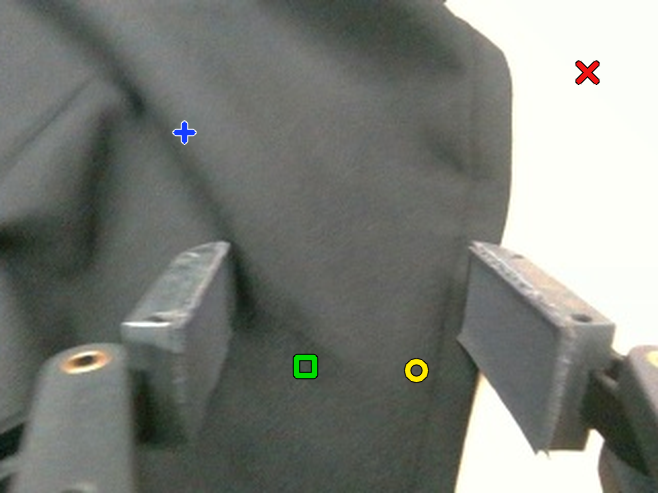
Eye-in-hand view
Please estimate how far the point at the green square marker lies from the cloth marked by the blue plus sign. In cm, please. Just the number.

7.0

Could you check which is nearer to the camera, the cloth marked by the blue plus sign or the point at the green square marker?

point at the green square marker

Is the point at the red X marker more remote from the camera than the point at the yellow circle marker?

Yes.

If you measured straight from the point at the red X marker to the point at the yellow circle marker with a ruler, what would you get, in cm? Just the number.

12.8

